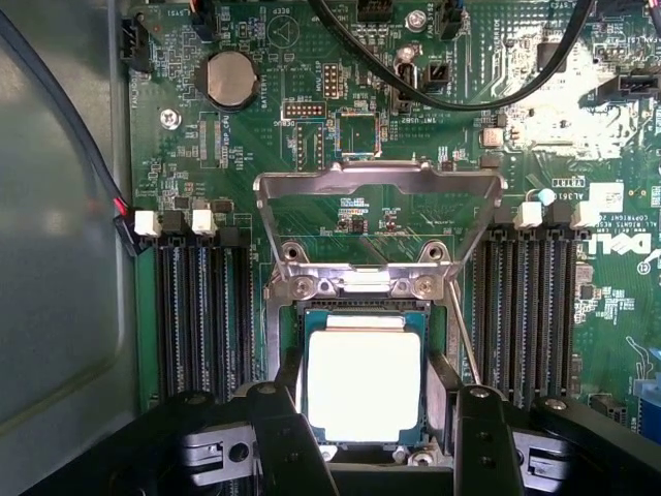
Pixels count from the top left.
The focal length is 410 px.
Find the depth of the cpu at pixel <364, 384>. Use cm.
14.4 cm or so.

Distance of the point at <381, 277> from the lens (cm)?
I'd estimate 15.5 cm.

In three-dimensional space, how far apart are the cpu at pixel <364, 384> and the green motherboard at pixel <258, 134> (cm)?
Around 10.2 cm.

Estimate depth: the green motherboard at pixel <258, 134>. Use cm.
Around 15.9 cm.

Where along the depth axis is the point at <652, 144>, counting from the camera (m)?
It's roughly 0.157 m from the lens.

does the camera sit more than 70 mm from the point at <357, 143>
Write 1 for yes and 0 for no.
1

